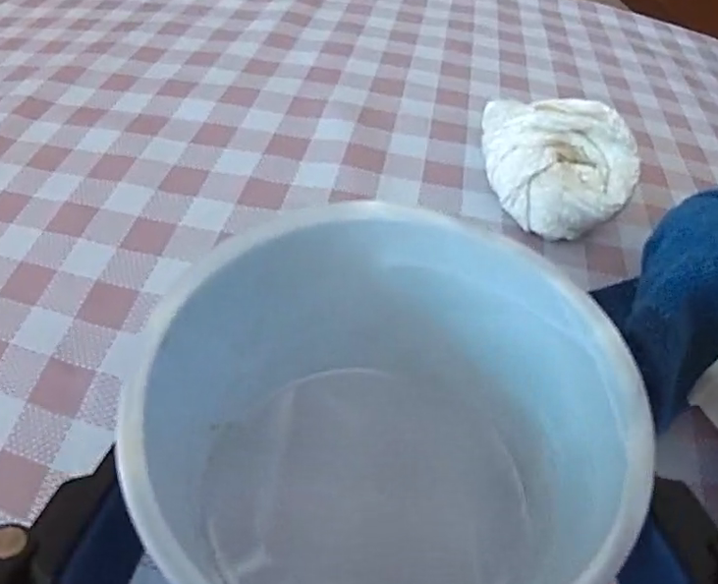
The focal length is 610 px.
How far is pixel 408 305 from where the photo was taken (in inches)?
4.83

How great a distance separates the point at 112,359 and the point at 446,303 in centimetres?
8.6

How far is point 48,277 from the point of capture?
16.1 centimetres

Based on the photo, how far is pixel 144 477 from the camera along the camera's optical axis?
0.076m

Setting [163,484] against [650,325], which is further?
[650,325]

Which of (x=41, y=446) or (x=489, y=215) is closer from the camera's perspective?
(x=41, y=446)

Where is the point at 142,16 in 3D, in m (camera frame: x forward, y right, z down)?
(0.287, -0.118, -0.148)

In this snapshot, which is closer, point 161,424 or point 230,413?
point 161,424

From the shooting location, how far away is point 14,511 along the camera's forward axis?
0.373 ft

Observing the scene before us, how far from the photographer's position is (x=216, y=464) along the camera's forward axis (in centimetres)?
11.4

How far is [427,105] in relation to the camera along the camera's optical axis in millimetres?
242

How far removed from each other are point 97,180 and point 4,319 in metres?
0.064

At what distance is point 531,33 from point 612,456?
0.289 metres

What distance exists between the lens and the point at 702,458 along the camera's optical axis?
13.8 centimetres

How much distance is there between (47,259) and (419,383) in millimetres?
117

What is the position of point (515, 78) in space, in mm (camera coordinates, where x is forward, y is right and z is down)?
(270, 75, -103)

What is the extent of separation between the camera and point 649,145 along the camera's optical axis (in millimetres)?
241

